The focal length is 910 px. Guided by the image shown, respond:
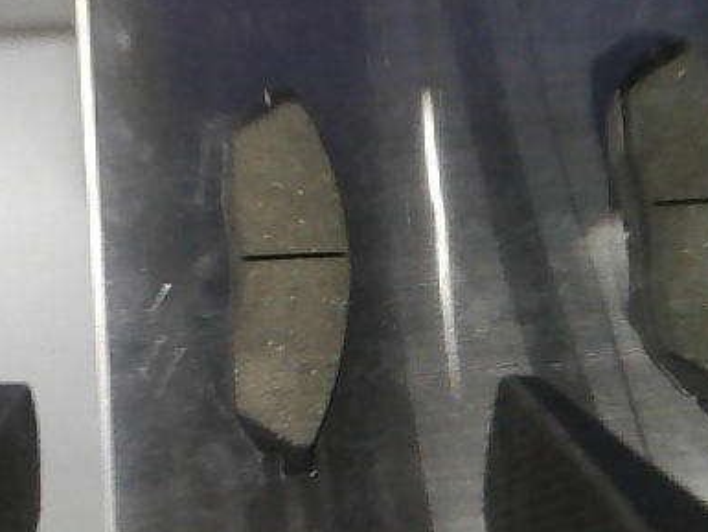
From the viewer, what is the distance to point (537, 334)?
10.72 inches

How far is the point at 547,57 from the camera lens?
0.954 ft

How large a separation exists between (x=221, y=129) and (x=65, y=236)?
0.818 metres

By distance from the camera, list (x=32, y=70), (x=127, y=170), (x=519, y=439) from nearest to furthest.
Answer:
(x=519, y=439) < (x=127, y=170) < (x=32, y=70)

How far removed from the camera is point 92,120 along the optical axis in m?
0.274

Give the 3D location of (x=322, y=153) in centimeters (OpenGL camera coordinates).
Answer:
(-0.9, 3.3, -26.9)

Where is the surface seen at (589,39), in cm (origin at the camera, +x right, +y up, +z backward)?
(7.4, 7.2, -29.3)

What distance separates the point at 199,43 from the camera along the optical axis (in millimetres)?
282

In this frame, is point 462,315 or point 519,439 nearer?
point 519,439

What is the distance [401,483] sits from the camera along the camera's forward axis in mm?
260

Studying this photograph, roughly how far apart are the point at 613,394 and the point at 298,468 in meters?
0.092

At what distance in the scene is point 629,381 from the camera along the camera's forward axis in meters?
0.272

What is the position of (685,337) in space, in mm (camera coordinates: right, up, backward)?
(93, -20, -268)

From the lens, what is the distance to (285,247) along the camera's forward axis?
0.261 metres

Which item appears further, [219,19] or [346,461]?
[219,19]

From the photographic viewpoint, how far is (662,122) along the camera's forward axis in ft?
0.923

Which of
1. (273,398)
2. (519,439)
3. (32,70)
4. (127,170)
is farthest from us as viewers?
(32,70)

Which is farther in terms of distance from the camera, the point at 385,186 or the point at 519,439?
the point at 385,186

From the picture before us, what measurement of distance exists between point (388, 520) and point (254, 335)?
0.206ft

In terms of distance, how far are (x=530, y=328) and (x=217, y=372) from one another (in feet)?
0.302

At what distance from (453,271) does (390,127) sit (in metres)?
0.048

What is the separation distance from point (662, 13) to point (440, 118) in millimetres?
81

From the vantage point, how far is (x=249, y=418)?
252 millimetres
